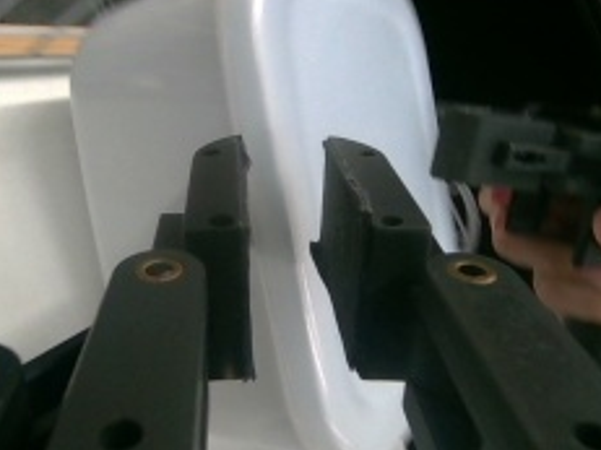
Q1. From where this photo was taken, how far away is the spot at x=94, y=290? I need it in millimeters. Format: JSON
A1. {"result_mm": 372}

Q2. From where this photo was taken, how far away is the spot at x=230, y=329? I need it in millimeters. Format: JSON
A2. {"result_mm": 85}

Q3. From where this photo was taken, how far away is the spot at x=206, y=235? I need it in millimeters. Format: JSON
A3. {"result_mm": 80}

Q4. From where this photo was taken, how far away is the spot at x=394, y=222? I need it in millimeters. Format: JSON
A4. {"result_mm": 83}

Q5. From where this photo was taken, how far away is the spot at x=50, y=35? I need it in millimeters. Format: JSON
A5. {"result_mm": 340}

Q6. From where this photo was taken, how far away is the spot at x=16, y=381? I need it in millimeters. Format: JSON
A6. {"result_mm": 54}

